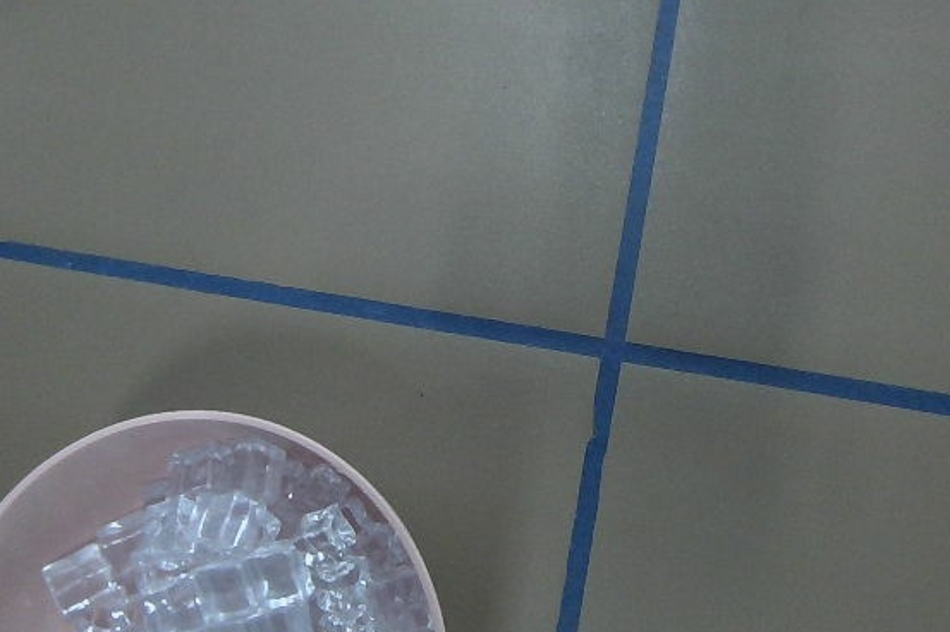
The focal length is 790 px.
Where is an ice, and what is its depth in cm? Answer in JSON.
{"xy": [78, 576], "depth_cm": 35.1}
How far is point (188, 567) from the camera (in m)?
0.335
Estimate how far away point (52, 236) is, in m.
0.429
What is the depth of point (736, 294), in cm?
39.0
